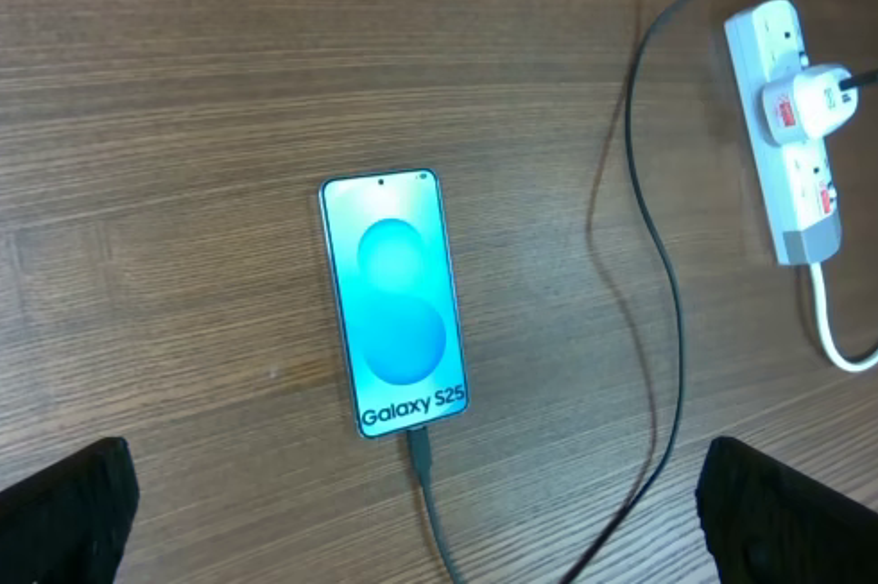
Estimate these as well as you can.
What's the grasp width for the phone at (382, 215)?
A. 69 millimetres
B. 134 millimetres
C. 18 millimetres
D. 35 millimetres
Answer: A
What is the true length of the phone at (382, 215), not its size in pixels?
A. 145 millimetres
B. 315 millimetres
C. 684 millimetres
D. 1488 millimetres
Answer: A
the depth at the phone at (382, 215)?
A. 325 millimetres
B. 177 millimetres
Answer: A
